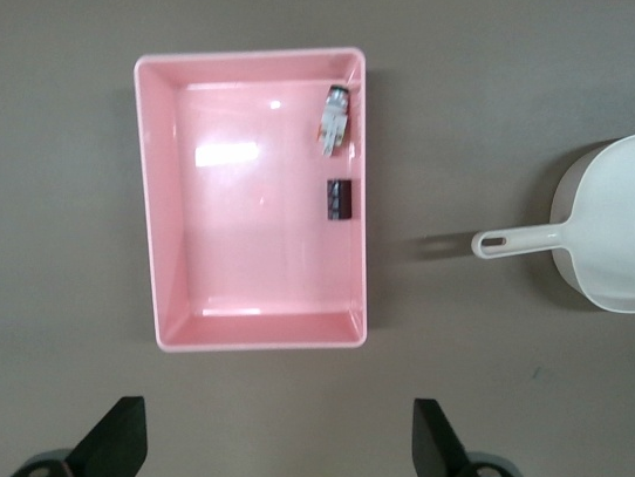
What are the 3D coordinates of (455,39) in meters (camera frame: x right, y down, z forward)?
(0.172, -0.249, 0.577)

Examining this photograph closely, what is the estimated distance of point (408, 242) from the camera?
23.72 inches

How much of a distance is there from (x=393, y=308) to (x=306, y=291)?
11.9 cm

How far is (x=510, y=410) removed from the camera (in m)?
0.630

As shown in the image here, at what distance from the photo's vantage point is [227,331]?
21.56 inches

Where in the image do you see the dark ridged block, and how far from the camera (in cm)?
(339,198), 56.8 cm

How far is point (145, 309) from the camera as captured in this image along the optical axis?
1.976 feet

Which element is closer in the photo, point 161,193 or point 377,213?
point 161,193

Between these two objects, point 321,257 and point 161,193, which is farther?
point 321,257

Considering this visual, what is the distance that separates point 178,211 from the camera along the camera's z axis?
1.892ft

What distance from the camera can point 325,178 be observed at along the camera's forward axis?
0.590m

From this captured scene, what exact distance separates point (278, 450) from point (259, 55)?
513 millimetres

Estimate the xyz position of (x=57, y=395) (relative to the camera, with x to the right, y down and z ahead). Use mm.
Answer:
(-362, 219, 613)

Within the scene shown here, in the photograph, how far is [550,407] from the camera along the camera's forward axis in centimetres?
63.1

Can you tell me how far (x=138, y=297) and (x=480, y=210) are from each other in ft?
1.537

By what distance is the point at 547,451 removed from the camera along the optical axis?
63.7 cm

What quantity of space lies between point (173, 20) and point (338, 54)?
233 millimetres
